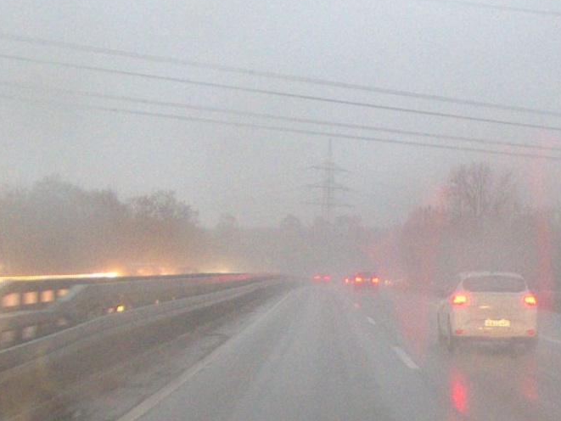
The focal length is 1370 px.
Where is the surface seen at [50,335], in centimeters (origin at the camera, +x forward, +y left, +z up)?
(1643, 273, -142)

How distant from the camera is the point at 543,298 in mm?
24896

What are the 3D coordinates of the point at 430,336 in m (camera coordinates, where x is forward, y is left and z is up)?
(25.10, -2.77, -2.22)

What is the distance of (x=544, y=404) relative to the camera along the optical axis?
2464 cm

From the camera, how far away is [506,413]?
81.3 ft

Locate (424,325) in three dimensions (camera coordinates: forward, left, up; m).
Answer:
(25.06, -2.66, -2.02)

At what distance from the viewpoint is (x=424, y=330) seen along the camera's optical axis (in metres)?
25.0

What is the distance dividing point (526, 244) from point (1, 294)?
1022 centimetres

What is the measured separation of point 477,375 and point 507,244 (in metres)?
2.36

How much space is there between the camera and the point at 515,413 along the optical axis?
24.8 meters

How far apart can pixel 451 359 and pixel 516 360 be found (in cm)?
118

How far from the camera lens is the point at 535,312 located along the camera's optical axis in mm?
24860

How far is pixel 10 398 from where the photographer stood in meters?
13.9

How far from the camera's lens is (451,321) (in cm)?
2492

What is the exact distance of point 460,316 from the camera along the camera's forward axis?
82.2 ft
